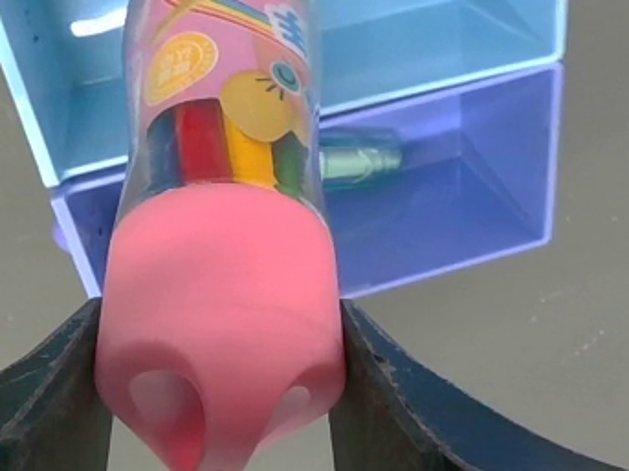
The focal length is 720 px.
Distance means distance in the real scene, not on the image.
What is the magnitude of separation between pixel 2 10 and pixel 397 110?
0.571 ft

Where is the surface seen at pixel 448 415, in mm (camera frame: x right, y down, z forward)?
(16, 22, 90)

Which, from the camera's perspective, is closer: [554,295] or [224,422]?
[224,422]

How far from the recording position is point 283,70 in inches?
5.81

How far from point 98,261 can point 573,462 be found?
0.19 metres

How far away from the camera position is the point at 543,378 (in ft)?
1.42

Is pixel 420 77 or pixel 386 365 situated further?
pixel 420 77

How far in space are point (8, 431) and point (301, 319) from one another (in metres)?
0.05

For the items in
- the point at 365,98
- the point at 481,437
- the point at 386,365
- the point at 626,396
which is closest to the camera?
the point at 481,437

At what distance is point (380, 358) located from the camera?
0.360ft

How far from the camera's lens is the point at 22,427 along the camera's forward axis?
0.258 ft

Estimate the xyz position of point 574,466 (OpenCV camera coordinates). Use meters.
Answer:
(0.024, 0.022, 0.071)

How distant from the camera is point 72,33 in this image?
0.25 m

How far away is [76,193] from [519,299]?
0.26 m

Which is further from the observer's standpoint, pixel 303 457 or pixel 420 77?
pixel 303 457

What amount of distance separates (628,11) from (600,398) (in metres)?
0.24

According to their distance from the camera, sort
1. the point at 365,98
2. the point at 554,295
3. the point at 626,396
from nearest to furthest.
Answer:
the point at 365,98 < the point at 554,295 < the point at 626,396

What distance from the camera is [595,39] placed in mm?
324

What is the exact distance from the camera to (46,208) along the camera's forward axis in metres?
0.29

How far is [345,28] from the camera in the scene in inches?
11.03

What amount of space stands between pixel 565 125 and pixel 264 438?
0.889 feet

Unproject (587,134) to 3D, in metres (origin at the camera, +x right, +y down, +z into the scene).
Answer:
(0.127, -0.048, 0.350)

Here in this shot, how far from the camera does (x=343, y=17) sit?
280mm
